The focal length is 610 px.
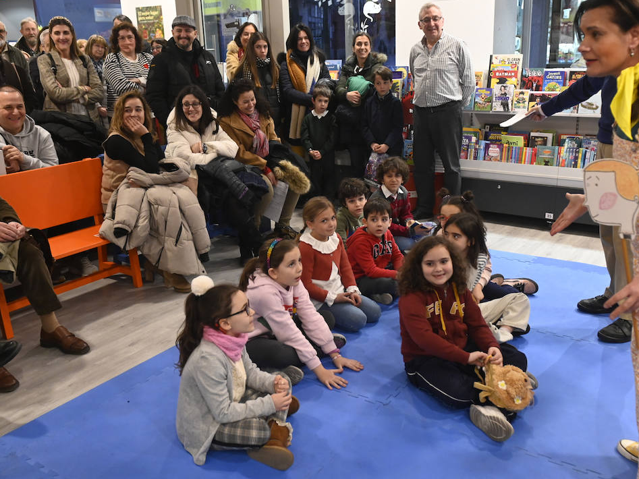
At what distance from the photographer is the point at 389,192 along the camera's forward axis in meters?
4.49

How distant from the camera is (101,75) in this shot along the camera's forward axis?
5.77 metres

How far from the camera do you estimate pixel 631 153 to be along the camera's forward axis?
1.75 m

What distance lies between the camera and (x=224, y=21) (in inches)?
294

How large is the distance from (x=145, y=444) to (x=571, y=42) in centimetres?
593

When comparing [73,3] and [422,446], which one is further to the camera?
[73,3]

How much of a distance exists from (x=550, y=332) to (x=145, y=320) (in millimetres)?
2447

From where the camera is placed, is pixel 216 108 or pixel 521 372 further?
pixel 216 108

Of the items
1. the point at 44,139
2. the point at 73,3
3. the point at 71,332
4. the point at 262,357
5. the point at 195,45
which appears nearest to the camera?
the point at 262,357

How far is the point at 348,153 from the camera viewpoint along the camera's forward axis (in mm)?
5895

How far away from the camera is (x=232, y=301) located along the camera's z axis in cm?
232

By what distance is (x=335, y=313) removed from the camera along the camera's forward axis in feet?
11.6

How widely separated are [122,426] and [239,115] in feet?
9.33

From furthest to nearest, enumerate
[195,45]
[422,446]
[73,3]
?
[73,3] → [195,45] → [422,446]

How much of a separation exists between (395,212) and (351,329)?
1289 millimetres

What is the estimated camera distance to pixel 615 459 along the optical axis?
236cm

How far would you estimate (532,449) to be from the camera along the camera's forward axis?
8.03 ft

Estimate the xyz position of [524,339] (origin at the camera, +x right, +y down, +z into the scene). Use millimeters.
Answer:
(1141, 557, 3370)

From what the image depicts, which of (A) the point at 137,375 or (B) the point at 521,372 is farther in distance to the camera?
(A) the point at 137,375

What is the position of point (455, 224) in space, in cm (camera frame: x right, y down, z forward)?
(75, -8, 337)

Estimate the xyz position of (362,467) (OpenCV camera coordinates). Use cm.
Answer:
(17, 88, 237)

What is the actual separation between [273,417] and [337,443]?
0.28 metres

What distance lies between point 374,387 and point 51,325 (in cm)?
184
